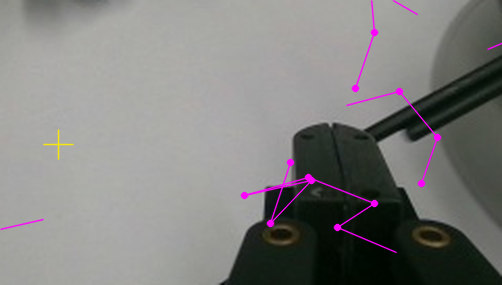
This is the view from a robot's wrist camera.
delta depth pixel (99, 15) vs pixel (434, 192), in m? Roughly 0.073 meters.
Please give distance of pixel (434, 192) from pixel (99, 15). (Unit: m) Roughly 0.179 meters.
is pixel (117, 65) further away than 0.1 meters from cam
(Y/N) Y.
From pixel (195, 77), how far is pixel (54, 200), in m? Roughly 0.074 meters.
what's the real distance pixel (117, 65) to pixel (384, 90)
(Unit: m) Roughly 0.120 meters.
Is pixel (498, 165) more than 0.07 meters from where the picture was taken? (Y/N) Y.
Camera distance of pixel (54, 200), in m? Roughly 0.180 meters.
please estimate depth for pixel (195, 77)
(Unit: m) Roughly 0.200 meters.
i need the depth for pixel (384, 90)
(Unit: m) Roughly 0.182 meters.
